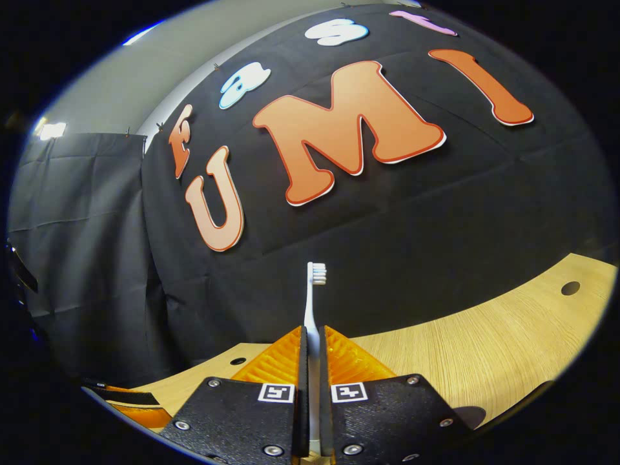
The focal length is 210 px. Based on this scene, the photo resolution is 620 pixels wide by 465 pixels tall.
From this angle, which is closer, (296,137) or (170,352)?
(296,137)

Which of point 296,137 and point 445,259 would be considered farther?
point 296,137

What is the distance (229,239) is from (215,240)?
71mm

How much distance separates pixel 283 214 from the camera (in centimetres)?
47.6

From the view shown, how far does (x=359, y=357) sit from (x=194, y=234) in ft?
2.351

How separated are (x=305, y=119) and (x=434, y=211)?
34.8cm

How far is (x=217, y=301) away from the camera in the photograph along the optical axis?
63.8cm

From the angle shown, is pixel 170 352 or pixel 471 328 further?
pixel 170 352

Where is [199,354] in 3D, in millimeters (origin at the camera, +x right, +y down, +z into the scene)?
(-449, 555, 612)

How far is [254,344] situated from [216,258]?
13.20 inches

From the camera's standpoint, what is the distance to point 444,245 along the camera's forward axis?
12.98 inches

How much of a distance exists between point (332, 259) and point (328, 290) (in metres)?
0.088

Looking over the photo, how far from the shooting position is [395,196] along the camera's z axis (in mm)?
358

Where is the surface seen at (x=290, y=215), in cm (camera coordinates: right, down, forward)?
(-4.3, -4.4, 46.8)

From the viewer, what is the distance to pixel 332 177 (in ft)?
1.334

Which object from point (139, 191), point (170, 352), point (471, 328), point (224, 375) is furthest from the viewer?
point (139, 191)

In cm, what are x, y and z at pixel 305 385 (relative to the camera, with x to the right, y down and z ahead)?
(-0.2, 7.5, 6.6)

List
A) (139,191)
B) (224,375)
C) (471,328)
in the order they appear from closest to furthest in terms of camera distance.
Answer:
1. (471,328)
2. (224,375)
3. (139,191)

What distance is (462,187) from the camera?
29.4 centimetres

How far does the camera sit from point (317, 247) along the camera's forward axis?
0.451 m

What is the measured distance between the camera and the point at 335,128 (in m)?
0.378

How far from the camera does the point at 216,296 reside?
0.636 metres

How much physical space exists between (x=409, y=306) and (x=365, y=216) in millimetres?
234
